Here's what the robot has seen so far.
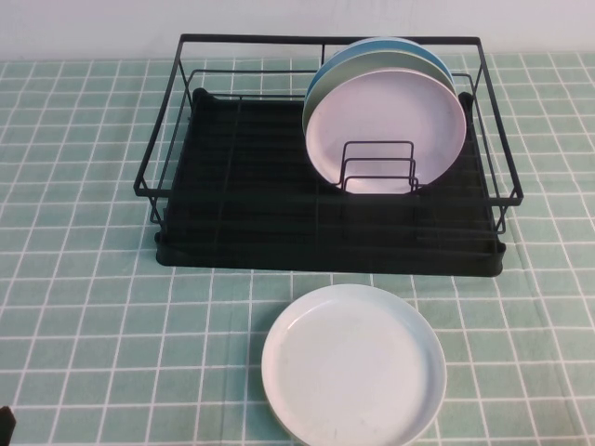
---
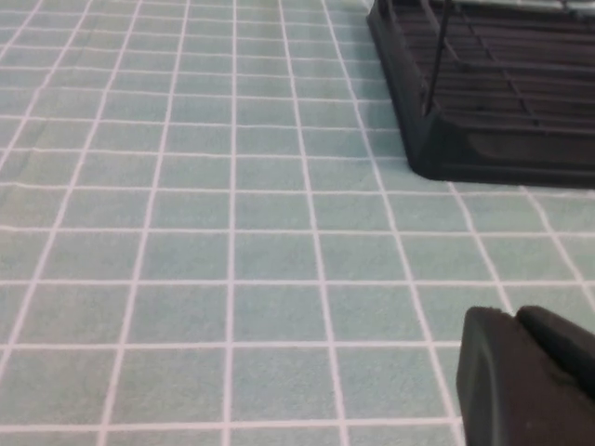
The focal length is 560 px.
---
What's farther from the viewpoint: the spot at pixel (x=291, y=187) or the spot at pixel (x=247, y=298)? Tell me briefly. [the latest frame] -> The spot at pixel (x=291, y=187) sits farther back.
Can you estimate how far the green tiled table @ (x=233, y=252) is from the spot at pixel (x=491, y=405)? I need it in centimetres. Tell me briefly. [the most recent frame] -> roughly 29.9cm
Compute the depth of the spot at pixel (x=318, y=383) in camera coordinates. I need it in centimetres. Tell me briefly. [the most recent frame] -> 30.3cm from the camera.
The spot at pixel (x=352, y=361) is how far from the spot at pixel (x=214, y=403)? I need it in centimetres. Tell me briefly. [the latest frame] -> Estimated: 7.8cm.
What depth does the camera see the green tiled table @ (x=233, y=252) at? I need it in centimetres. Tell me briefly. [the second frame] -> It's about 38.4cm away.
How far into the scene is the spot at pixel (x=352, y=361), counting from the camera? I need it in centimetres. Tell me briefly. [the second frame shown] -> The camera is 31.4cm from the spot at pixel (x=352, y=361).
